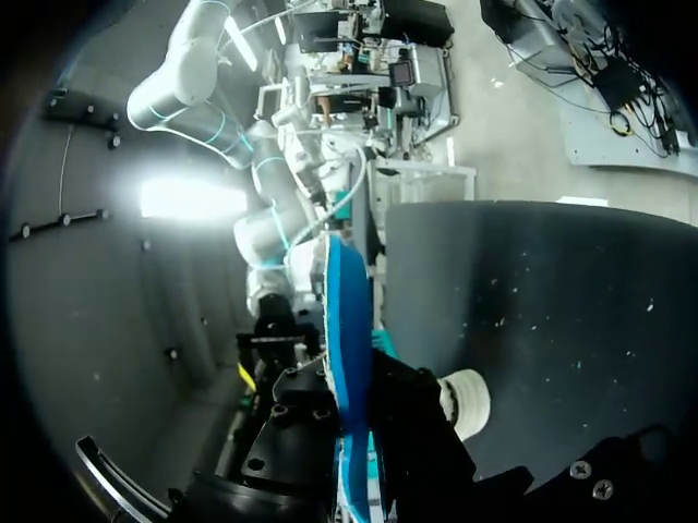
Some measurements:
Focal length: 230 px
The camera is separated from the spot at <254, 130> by 54.6 cm.
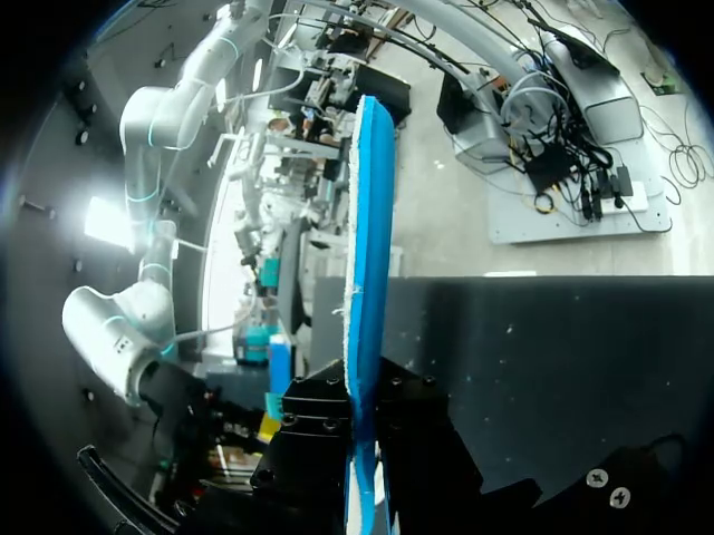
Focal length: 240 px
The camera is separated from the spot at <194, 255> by 411.8 cm.
